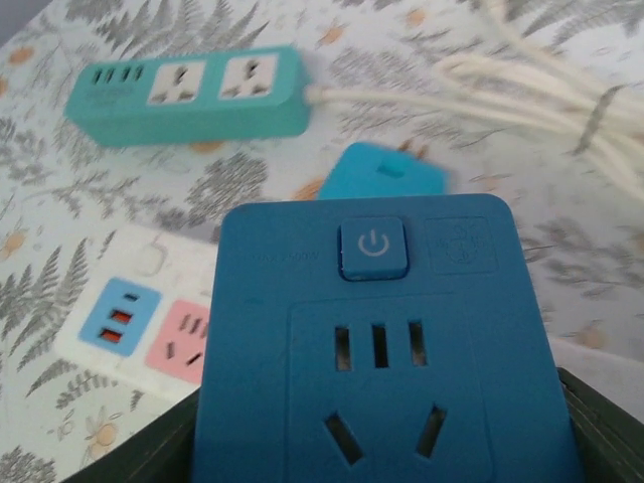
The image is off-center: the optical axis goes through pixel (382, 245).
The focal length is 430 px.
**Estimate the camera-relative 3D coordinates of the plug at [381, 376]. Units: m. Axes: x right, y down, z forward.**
0.000, 0.023, 0.074

